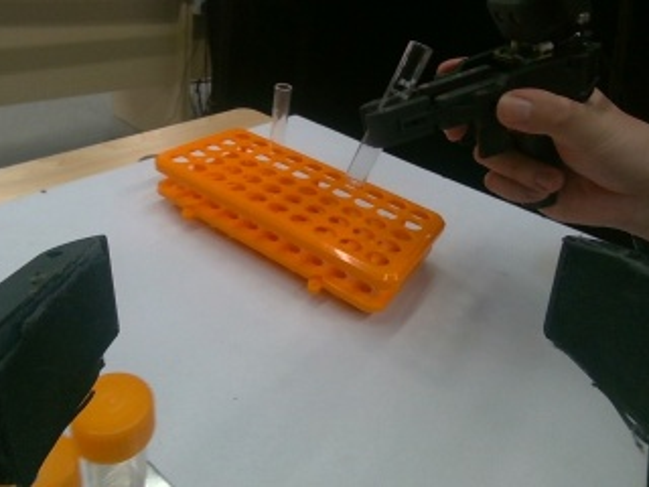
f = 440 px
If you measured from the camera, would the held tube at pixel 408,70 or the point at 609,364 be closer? From the camera's viewpoint, the closer of the held tube at pixel 408,70 and the point at 609,364 is the point at 609,364.
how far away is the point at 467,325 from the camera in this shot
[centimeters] Seen from the camera, the point at 467,325 lies at a depth of 36.0 centimeters.
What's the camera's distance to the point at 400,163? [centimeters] Looking through the camera, the point at 400,163 is about 60.4 centimeters away.
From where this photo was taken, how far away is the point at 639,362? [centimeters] The camera is separated from the point at 639,362 by 7.7 centimeters.
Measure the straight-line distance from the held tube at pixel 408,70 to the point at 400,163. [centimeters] The distance of the held tube at pixel 408,70 from the point at 400,163 is about 32.2 centimeters.
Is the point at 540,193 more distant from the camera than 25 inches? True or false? False
